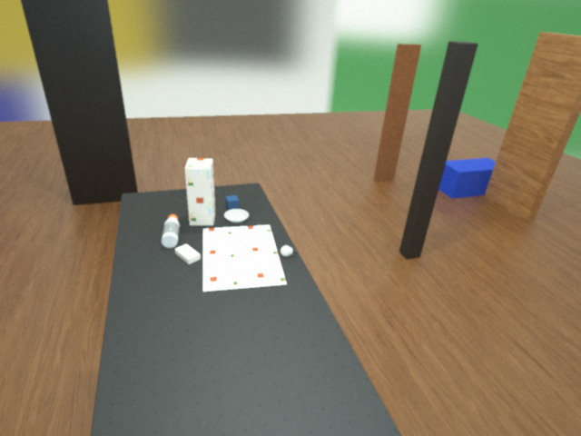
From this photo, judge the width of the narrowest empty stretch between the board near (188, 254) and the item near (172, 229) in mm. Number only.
23
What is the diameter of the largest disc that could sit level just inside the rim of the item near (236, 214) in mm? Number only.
72
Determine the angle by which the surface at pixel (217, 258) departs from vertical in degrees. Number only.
90
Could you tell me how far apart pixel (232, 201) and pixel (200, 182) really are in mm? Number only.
178
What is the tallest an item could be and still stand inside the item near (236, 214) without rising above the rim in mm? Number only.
10
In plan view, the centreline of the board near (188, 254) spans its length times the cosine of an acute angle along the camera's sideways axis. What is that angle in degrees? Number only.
44
